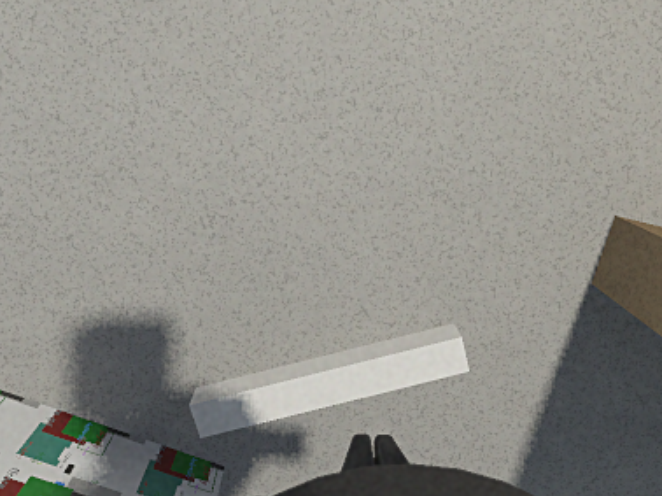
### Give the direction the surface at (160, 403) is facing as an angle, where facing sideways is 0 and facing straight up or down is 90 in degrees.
90 deg

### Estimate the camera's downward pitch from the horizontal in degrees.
74 deg

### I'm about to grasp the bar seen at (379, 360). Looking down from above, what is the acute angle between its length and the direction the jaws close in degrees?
16 deg

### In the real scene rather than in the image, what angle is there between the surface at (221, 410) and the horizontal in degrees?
0 deg

